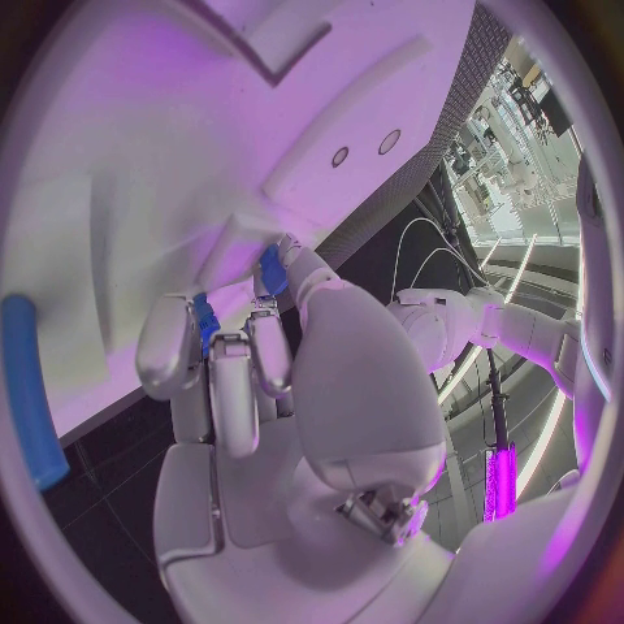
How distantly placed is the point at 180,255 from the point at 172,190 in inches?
1.42

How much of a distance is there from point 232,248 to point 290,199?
0.044m

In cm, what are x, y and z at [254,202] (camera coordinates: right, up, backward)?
(-2.9, 5.0, -9.0)

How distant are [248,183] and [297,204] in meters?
0.042

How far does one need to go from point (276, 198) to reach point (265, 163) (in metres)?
0.021

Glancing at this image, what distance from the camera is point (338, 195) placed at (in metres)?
0.136

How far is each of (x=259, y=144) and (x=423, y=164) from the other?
0.296 meters

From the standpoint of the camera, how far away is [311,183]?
10.0 cm

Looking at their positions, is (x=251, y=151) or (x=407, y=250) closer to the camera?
(x=251, y=151)

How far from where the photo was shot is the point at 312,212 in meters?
0.134

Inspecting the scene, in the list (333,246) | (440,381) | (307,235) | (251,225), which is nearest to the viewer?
(251,225)

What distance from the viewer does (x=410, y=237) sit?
1.908ft

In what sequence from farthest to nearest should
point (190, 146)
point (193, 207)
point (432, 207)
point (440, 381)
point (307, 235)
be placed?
point (440, 381), point (432, 207), point (307, 235), point (193, 207), point (190, 146)

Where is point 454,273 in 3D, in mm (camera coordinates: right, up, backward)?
(581, 119, -538)

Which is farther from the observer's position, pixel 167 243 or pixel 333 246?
pixel 333 246

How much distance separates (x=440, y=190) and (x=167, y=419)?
4.321 feet

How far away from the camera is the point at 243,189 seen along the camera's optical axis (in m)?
0.077

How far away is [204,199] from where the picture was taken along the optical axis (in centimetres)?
6.6

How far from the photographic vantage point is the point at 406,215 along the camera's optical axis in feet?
1.823

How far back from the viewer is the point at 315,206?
127 mm

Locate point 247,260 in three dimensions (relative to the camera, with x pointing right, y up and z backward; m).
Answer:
(-0.044, 0.031, -0.127)

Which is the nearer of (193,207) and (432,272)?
(193,207)

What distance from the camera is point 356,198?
0.535 feet
